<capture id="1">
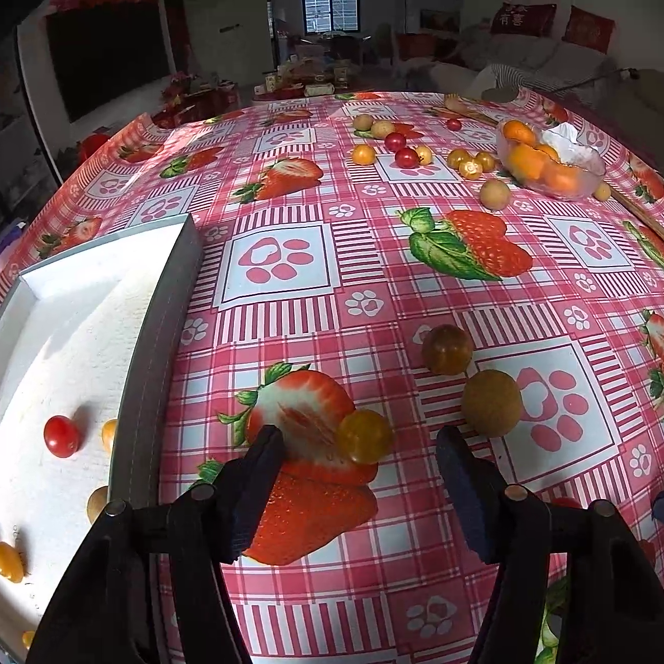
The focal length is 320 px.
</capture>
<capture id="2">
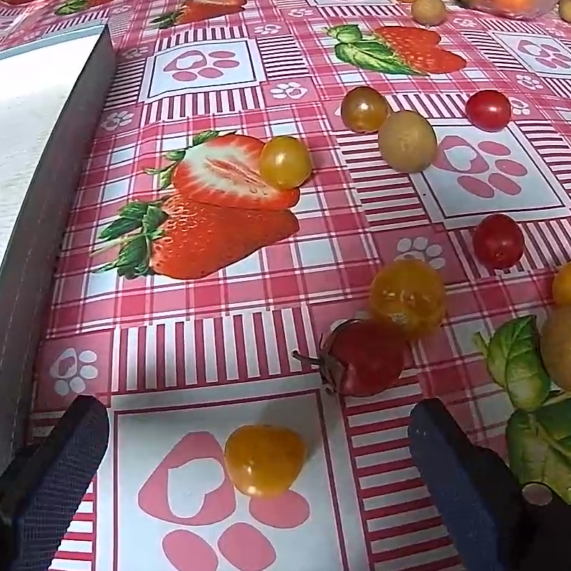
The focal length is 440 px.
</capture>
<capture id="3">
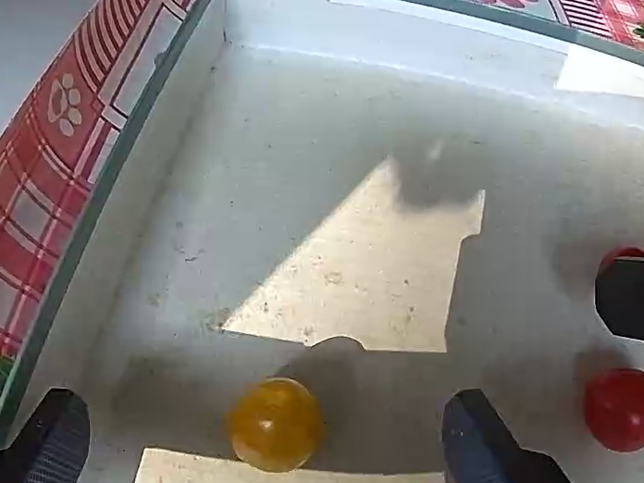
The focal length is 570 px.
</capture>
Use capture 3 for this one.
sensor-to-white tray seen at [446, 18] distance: 19.7 cm
